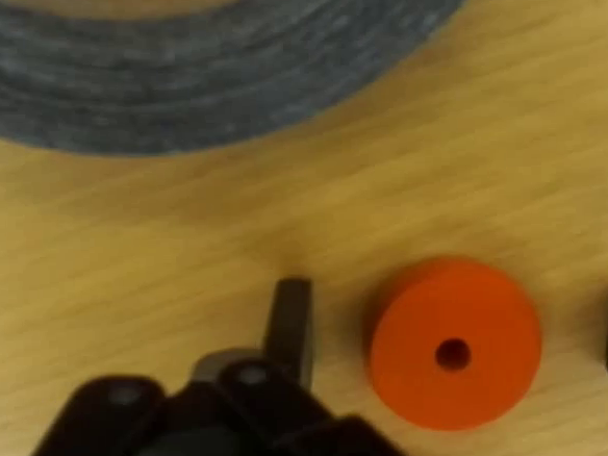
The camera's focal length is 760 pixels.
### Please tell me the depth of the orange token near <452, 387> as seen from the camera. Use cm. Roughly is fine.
Maybe 16 cm.

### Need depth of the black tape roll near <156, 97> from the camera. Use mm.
Roughly 107 mm from the viewpoint.

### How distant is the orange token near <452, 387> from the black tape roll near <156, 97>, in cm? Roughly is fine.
Around 9 cm.

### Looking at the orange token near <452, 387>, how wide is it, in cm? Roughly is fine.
4 cm

